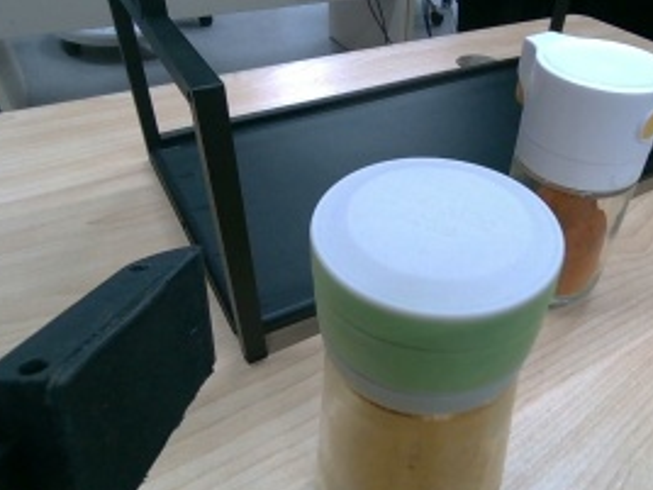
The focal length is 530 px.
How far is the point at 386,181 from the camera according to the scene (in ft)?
0.45

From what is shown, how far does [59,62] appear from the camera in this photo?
2095 millimetres

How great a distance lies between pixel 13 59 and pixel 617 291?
2004 millimetres

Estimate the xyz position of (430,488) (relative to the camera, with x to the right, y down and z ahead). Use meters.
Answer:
(0.030, 0.069, 0.148)

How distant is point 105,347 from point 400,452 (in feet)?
0.31

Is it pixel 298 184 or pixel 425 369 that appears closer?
pixel 425 369

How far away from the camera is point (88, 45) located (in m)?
2.09

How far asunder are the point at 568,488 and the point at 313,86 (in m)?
0.40

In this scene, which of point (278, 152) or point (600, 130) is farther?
point (278, 152)

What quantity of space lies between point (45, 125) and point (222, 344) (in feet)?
0.96

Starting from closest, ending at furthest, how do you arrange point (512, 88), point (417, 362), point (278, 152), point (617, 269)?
point (417, 362) < point (617, 269) < point (278, 152) < point (512, 88)

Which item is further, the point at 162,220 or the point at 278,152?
the point at 278,152

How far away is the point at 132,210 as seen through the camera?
0.37 metres

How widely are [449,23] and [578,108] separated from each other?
2515mm

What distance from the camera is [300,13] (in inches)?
104.36

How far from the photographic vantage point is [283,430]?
0.24 metres

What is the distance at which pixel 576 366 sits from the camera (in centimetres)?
25.6

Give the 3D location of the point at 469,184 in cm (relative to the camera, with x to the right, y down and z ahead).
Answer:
(3.7, -1.6, 13.4)

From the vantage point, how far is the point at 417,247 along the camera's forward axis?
0.382ft

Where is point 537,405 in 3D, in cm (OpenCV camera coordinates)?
(10.0, 7.7, 24.2)

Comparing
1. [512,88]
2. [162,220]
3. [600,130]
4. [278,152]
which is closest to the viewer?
[600,130]

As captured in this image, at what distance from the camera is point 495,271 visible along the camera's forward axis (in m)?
0.11
